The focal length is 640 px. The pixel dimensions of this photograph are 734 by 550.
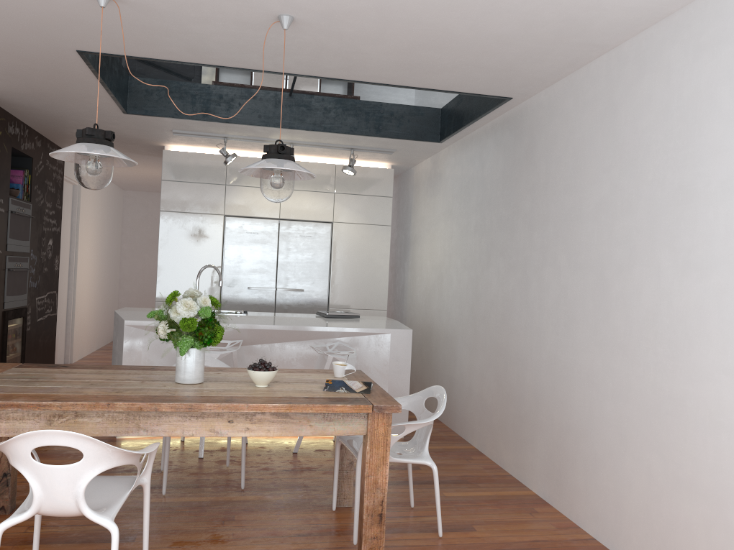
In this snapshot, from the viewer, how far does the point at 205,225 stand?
6.52 meters

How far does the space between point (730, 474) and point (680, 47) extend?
1.78m

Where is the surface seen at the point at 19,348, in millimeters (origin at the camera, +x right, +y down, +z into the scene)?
(-3226, 680, 5916)

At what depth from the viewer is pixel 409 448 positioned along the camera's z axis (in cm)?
335

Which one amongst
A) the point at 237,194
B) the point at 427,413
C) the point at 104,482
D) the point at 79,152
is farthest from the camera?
the point at 237,194

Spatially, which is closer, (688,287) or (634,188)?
(688,287)

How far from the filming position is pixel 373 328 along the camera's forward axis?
4.92 meters

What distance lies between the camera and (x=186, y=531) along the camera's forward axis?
3073 millimetres

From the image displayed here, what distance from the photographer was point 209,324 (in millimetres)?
2985

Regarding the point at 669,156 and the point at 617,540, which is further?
the point at 617,540

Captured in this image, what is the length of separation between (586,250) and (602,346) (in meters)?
0.53

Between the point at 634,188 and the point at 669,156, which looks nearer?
the point at 669,156

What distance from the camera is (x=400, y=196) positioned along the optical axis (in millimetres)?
7620

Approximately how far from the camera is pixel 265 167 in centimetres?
290

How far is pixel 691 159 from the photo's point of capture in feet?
8.75

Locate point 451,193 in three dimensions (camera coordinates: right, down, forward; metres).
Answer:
(0.76, -0.73, 5.74)

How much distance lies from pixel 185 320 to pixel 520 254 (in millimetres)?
2320

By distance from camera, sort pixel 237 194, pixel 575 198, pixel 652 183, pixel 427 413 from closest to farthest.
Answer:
pixel 652 183, pixel 427 413, pixel 575 198, pixel 237 194

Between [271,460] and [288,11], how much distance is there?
9.23ft

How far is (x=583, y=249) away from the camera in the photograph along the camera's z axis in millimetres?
3481

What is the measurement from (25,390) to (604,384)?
8.77ft

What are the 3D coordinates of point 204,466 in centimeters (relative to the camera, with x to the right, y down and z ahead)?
(-104, 123, 410)

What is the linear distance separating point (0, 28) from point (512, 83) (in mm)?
2920
